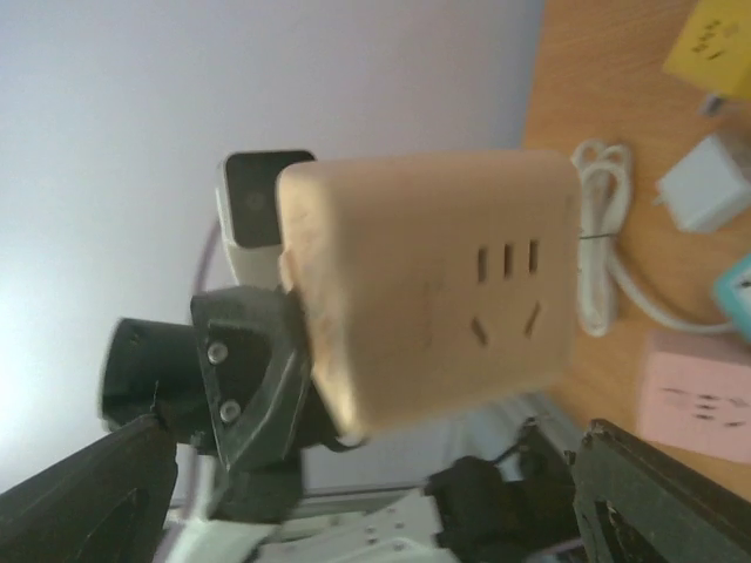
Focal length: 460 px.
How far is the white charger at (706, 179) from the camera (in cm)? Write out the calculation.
Physical size ~ 5.1 cm
Opposite edges: (687, 155), (736, 215)
Size in pixels = sqrt((736 - 687)**2 + (215 - 155)**2) = 77 px
Depth = focal length * physical size / size in pixels = 460 * 5.1 / 77 = 30.5 cm
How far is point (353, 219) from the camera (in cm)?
8.0
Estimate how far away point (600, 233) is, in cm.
42.0
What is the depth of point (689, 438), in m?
0.282
